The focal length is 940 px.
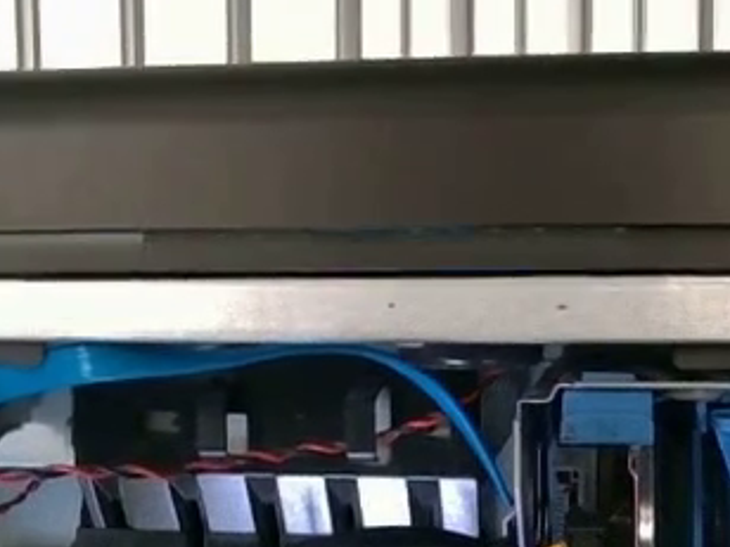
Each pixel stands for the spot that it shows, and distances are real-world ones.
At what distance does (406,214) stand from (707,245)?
0.162 ft

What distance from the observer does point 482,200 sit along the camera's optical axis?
15.4cm

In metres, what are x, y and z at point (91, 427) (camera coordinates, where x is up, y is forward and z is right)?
(-0.040, 0.247, -0.069)

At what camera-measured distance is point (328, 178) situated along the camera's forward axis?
0.160 m

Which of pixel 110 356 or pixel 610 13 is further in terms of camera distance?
pixel 610 13

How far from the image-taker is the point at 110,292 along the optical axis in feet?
0.562

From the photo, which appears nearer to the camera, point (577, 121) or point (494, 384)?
point (577, 121)

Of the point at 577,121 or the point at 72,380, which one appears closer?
the point at 577,121

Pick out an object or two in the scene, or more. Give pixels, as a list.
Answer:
- blue cable [219, 361]

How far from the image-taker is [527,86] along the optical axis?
0.509 ft

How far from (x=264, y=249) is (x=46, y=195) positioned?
0.130ft

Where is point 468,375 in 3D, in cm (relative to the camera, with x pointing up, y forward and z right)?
(-2.4, 21.4, 2.4)

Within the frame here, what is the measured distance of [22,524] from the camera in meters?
0.360

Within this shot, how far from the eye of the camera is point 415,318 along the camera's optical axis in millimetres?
157

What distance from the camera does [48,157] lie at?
0.173 m

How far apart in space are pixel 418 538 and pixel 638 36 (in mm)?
194

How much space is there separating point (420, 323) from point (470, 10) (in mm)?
208

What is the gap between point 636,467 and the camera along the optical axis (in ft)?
0.545
